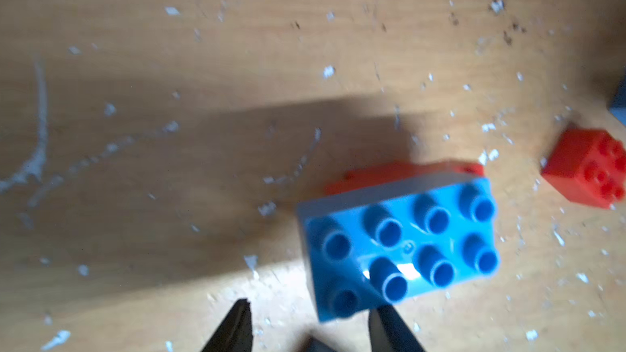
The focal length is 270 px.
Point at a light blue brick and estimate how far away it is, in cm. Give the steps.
Location: (399, 248)
Edge pixels: (306, 264), (494, 220)
Size in pixels = √((494 - 306)² + (264 - 220)²) = 193 px
Physical size ≈ 6.4 cm
Depth = focal length × physical size / size in pixels = 270 × 6.4 / 193 = 9.0 cm
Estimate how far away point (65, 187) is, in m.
0.115
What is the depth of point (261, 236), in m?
0.134
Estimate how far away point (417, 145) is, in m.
0.146
